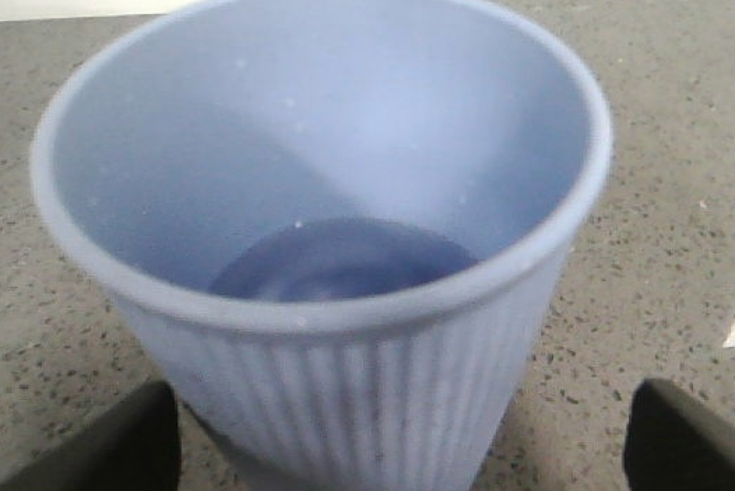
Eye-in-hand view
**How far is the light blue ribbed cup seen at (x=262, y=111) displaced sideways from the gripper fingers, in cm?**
3.0 centimeters left

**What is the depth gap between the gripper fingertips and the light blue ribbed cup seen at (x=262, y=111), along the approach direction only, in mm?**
34 millimeters

